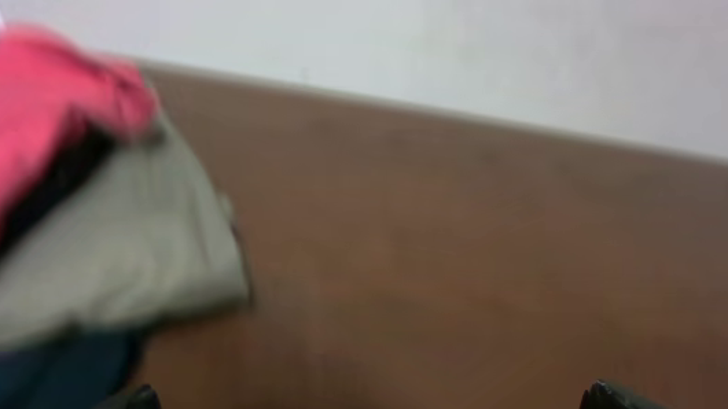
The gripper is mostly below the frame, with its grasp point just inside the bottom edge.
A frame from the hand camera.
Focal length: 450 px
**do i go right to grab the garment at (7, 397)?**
no

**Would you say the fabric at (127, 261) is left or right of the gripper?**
left

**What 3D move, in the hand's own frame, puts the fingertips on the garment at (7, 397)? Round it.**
left: 0.15 m; down: 0.07 m; forward: 0.07 m

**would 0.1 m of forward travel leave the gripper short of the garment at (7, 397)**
no

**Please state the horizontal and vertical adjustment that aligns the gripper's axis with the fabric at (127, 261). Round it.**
left: 0.12 m; down: 0.03 m

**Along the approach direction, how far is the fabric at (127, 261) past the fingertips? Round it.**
approx. 0.12 m

